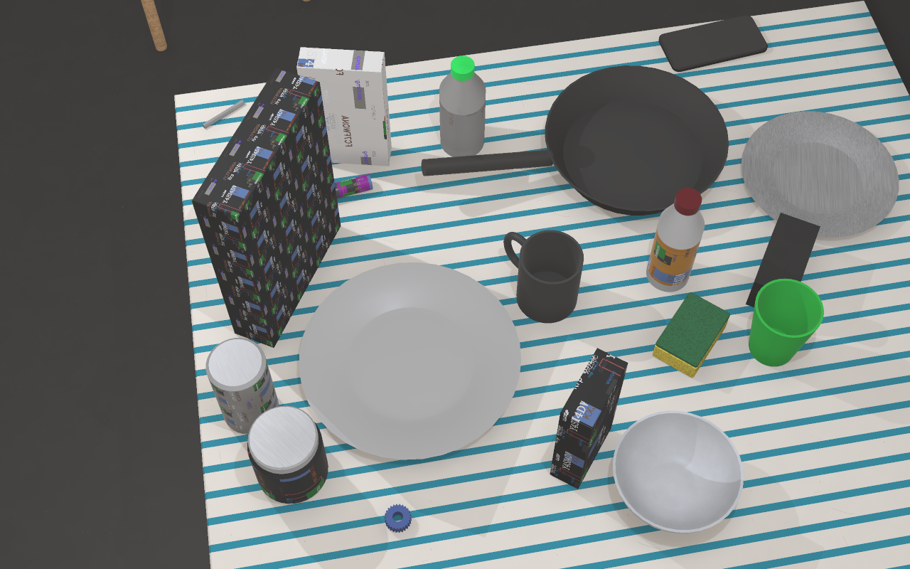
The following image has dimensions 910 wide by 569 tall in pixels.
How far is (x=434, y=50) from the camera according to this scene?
9.681 ft

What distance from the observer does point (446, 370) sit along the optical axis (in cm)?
146.0

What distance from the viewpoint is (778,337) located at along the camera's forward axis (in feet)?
4.551

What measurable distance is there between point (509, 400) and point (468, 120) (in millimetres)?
376

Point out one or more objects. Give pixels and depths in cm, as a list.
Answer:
- box (271, 207): 131.6 cm
- cup (785, 316): 146.7 cm

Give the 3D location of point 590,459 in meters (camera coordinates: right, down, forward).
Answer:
(0.152, 0.195, 1.362)

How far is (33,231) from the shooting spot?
2.681 m

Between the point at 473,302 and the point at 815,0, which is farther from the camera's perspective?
the point at 815,0

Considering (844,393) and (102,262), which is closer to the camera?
(844,393)

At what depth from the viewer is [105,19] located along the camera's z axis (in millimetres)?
3004

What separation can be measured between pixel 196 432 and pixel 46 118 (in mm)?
910

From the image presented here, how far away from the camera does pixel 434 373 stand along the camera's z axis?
1458mm

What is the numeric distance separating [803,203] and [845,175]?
0.253ft

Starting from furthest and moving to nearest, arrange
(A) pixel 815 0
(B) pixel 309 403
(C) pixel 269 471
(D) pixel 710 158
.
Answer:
1. (A) pixel 815 0
2. (D) pixel 710 158
3. (B) pixel 309 403
4. (C) pixel 269 471

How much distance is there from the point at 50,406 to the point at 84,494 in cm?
21.3

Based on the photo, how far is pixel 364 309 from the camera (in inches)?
58.98

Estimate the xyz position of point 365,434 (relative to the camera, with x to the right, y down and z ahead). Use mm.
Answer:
(-103, 174, 1406)

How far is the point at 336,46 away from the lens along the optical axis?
2.957 m
